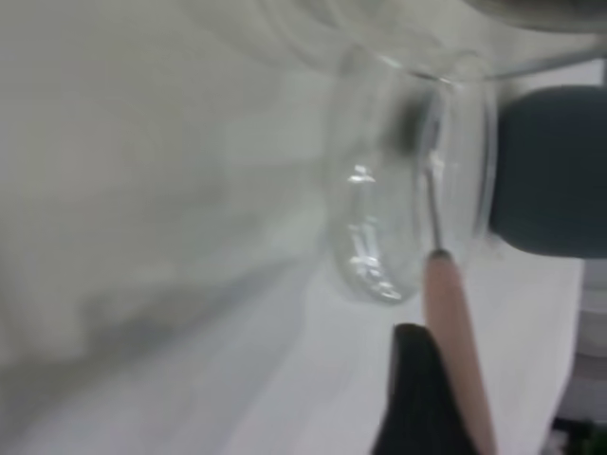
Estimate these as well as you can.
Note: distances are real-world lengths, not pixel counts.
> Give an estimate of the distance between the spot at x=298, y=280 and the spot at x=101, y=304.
Looks like 7 cm.
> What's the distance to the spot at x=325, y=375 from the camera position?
I'd estimate 18 cm.
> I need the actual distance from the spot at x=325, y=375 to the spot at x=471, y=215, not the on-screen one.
Roughly 15 cm in a straight line.
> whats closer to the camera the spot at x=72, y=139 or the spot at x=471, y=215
That would be the spot at x=72, y=139.
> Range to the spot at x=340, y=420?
The depth is 20 cm.
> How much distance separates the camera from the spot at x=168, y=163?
Somewhere near 11 cm.
